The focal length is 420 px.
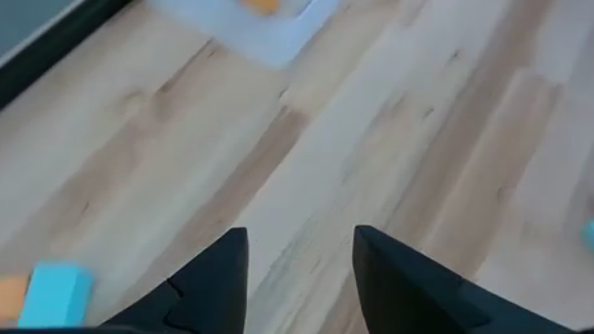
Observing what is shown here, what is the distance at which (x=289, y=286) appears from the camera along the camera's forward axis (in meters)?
0.312

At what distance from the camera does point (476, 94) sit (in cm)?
41.4

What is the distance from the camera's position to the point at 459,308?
0.066m

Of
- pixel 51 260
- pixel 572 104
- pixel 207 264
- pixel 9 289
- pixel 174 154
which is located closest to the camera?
pixel 207 264

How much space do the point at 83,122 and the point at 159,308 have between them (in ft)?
1.106

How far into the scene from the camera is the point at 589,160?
0.394 metres

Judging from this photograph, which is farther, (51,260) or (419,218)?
(419,218)

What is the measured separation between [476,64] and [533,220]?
0.532ft

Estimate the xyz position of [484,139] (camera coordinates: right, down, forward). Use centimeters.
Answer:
(16.6, -2.4, 39.2)

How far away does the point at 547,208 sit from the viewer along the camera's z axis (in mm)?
368

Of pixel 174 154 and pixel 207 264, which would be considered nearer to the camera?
pixel 207 264

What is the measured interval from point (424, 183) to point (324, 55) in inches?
6.13

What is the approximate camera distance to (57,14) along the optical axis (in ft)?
1.252

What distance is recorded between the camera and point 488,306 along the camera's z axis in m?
0.066

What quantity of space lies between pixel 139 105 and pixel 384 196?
0.226m

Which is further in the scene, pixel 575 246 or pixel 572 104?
pixel 572 104

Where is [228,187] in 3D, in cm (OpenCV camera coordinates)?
(-5.7, 1.7, 34.1)

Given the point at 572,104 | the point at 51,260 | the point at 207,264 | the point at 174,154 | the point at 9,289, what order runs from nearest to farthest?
the point at 207,264
the point at 9,289
the point at 51,260
the point at 174,154
the point at 572,104

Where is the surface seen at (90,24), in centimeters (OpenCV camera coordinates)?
(-20.0, -13.8, 39.1)

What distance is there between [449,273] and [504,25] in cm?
45.8

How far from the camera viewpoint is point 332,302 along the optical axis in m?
0.311

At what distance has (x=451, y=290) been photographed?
72 mm

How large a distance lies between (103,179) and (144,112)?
0.233 ft
